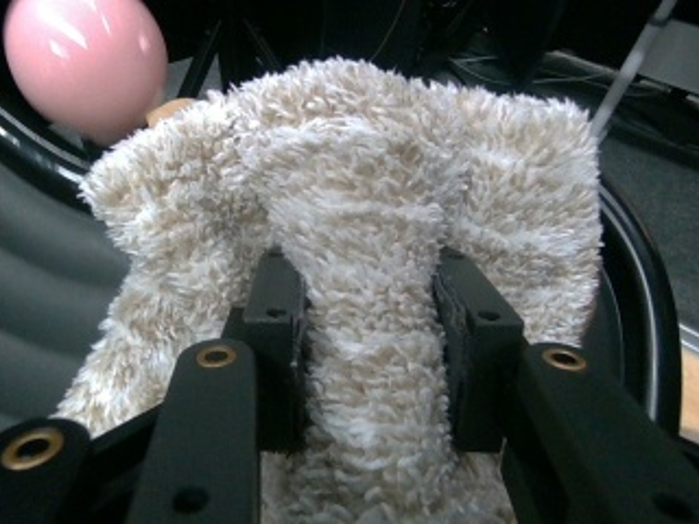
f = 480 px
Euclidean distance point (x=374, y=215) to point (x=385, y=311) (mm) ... 22
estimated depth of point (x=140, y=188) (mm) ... 121
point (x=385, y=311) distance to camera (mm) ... 96
